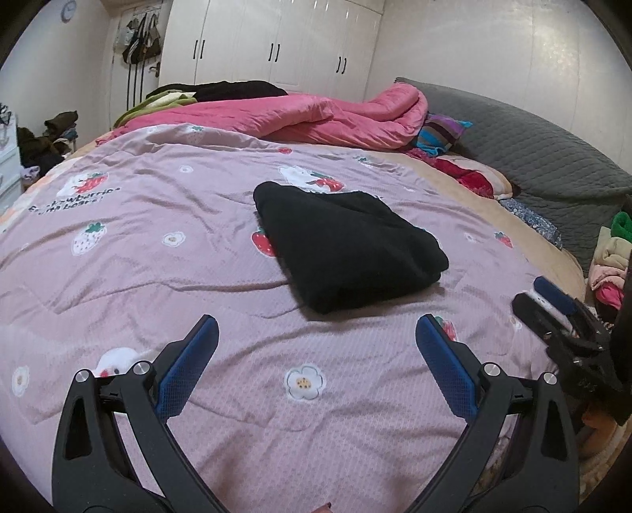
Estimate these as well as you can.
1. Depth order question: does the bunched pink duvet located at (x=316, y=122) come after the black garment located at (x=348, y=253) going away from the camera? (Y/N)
Y
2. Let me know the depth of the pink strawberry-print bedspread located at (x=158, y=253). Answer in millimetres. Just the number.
266
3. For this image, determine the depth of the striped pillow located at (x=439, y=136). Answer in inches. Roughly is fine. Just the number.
48
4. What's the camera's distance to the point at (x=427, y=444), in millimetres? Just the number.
132
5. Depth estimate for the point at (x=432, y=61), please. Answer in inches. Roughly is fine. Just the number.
60
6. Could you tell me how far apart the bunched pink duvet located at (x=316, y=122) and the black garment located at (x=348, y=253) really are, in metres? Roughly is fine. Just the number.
0.96
